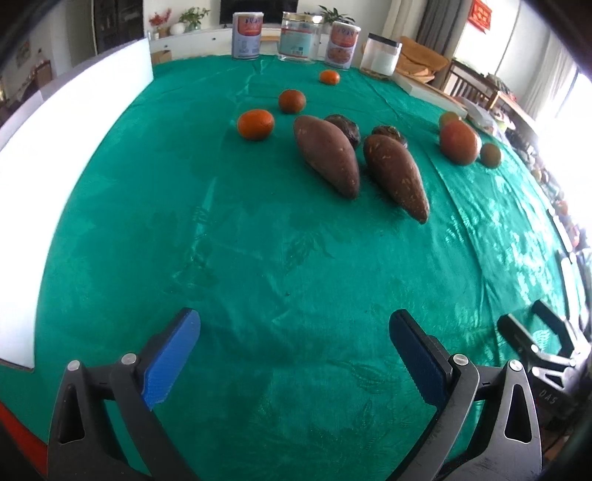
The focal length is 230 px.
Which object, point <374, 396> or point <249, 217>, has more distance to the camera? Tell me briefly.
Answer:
Point <249, 217> is further away.
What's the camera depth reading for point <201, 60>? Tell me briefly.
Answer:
I'd say 14.1 inches.
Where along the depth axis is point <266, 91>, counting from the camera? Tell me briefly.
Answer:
About 10.5 inches.
